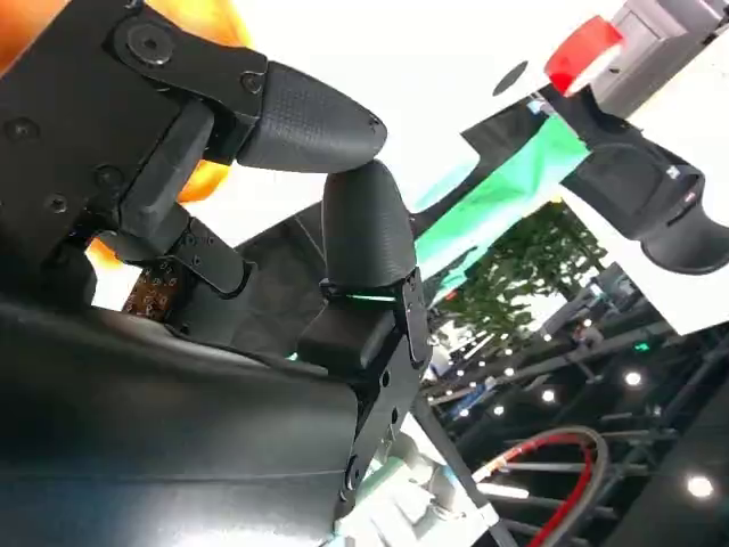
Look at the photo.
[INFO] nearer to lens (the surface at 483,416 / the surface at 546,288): the surface at 546,288
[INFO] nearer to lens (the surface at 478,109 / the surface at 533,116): the surface at 478,109
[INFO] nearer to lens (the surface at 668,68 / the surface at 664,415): the surface at 668,68
